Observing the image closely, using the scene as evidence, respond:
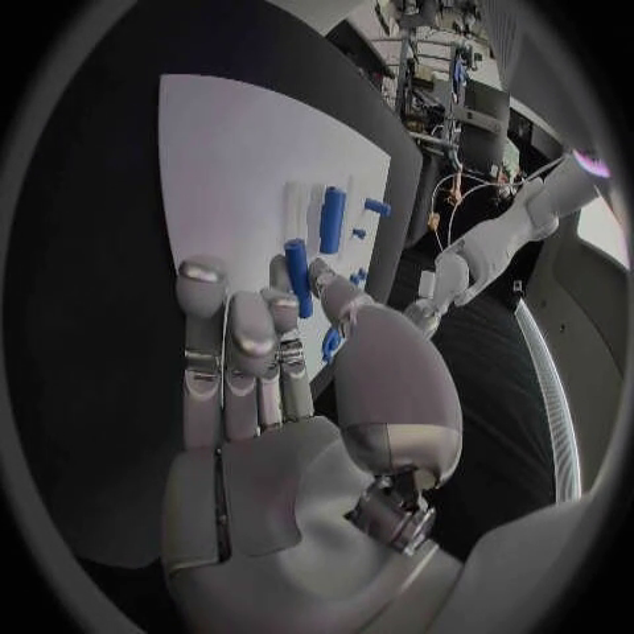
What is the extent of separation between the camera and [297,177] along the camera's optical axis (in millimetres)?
156

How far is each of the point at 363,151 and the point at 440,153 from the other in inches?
57.80

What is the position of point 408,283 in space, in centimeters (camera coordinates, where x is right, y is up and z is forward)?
(114.9, 31.6, 190.9)

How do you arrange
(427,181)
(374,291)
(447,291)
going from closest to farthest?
(447,291) < (374,291) < (427,181)

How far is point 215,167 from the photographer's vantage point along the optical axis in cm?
9.9

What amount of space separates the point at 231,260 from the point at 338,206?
0.117 metres

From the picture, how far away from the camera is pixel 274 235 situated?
0.165 metres

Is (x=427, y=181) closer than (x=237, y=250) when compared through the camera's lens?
No

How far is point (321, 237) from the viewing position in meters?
0.192

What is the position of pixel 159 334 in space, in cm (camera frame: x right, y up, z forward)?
(-12.7, -1.2, 11.4)

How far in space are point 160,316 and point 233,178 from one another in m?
0.104

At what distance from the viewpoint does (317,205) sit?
19.2 cm

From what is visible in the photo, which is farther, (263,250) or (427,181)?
(427,181)

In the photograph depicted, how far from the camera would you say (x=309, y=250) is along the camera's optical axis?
8.20 inches

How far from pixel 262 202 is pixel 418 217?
1.516 metres

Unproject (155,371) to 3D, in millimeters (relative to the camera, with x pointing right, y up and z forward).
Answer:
(-141, -40, 119)

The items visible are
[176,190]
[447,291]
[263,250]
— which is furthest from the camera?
[447,291]

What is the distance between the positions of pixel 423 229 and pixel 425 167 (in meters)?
0.555

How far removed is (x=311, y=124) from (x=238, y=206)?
10.2 centimetres

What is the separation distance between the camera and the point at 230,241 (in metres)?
0.133

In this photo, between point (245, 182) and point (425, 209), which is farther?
point (425, 209)

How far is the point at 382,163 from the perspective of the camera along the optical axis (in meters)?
0.268

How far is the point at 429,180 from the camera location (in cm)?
108.7
